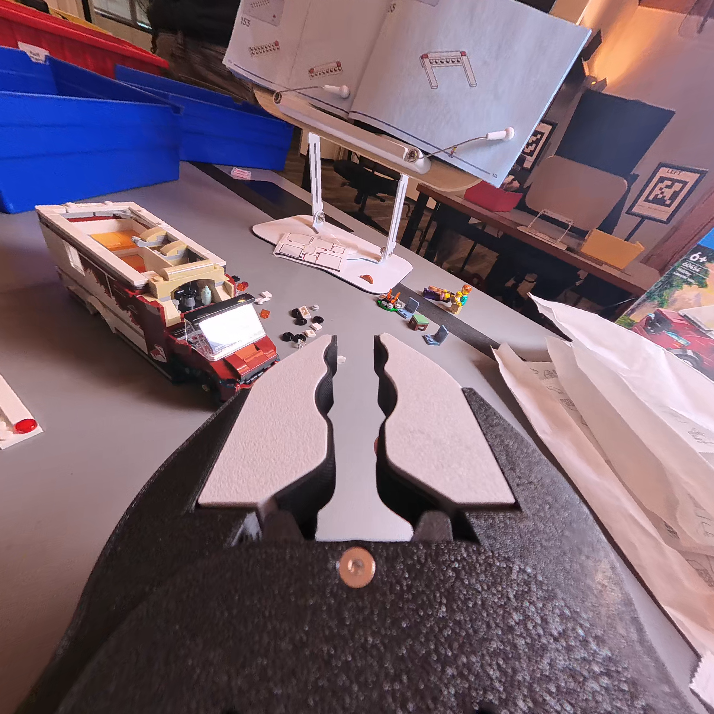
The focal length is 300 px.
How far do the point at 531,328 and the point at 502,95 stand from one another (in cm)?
30.9

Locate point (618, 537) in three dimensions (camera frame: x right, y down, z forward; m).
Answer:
(0.187, 0.129, 0.214)

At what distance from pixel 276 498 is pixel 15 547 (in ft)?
0.50

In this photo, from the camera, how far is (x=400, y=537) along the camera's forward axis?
178mm

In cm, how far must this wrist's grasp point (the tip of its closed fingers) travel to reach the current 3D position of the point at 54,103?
40.8

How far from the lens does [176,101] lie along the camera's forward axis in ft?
1.69

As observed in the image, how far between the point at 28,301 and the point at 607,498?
46.3 centimetres

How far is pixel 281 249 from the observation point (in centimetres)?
41.2

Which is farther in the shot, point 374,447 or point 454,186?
point 454,186

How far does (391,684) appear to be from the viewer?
0.126 feet

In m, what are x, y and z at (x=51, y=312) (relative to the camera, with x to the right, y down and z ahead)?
(-0.230, -0.033, 0.226)

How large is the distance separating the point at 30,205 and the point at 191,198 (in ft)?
0.64

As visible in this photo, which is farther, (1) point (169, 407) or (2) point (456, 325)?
(2) point (456, 325)

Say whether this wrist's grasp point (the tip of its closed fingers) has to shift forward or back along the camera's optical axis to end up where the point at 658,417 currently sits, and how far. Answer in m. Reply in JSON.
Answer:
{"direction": "forward", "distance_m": 0.097}

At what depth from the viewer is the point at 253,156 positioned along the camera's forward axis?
67.7 cm

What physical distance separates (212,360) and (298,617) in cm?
16.8

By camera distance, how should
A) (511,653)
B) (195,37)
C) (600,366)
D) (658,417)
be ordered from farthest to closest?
1. (195,37)
2. (600,366)
3. (658,417)
4. (511,653)

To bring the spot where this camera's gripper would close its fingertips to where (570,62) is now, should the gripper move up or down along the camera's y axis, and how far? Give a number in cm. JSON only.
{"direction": "up", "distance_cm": 24.7}

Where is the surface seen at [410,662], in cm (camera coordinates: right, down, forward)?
(0.7, 4.1, 4.0)

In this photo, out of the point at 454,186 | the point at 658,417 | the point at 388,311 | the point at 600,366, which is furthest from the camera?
the point at 388,311

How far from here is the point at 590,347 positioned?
26.9 centimetres

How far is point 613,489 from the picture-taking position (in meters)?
0.23

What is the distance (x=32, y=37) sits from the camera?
0.54 meters

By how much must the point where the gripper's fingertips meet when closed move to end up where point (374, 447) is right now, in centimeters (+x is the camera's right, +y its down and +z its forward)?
(1.3, 7.5, 7.4)

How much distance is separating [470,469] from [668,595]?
9.68 inches

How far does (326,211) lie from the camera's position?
24.47 inches

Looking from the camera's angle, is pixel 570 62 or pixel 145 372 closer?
pixel 145 372
